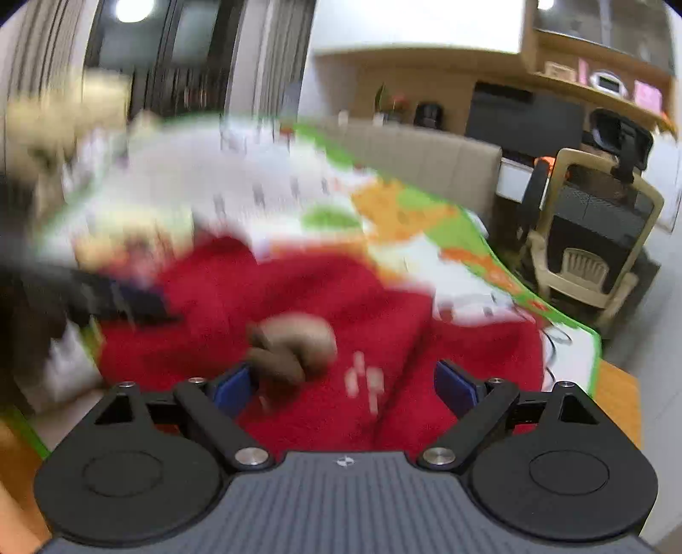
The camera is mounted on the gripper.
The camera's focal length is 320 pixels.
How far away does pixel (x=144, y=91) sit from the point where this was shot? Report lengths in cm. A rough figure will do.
Looks like 177cm.
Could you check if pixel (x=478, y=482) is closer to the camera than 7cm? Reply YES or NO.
YES
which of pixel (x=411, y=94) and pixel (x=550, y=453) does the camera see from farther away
Pixel (x=411, y=94) is deeper.
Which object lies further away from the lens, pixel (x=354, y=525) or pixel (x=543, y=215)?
I'd go with pixel (x=543, y=215).
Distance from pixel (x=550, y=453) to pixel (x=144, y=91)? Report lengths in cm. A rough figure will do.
About 288cm.
